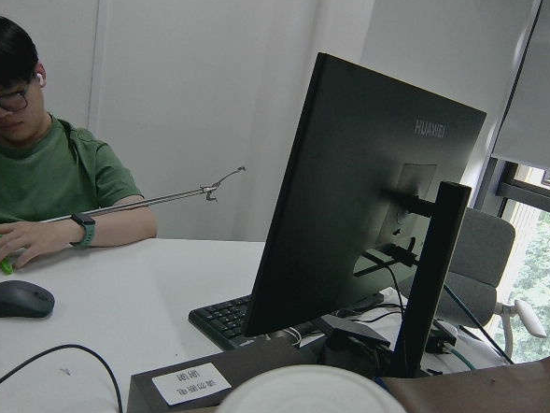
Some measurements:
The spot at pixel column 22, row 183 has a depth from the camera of 100 centimetres.
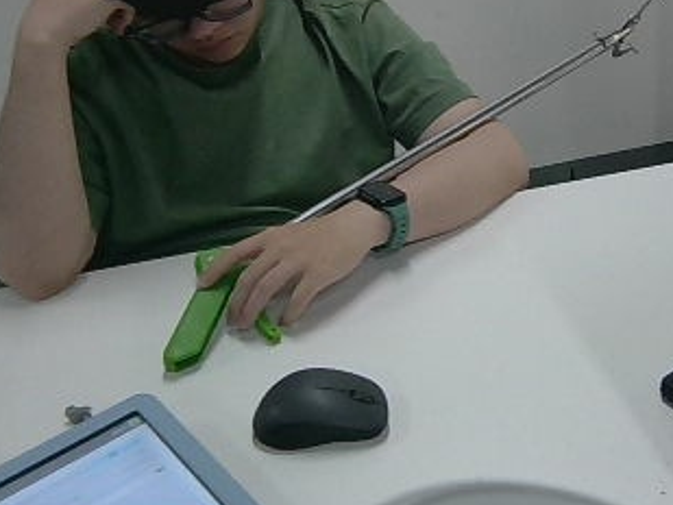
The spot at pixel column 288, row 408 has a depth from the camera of 80 centimetres.
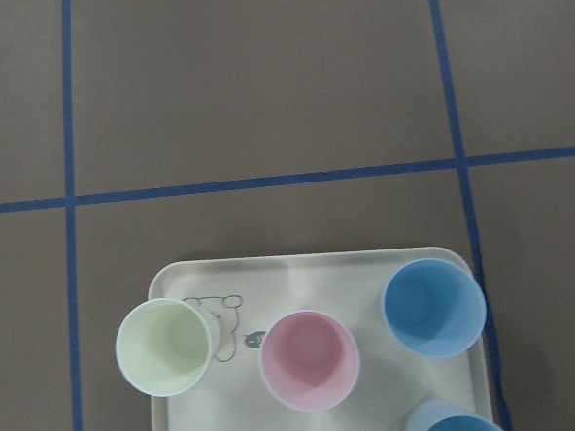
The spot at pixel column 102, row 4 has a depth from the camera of 50 centimetres.
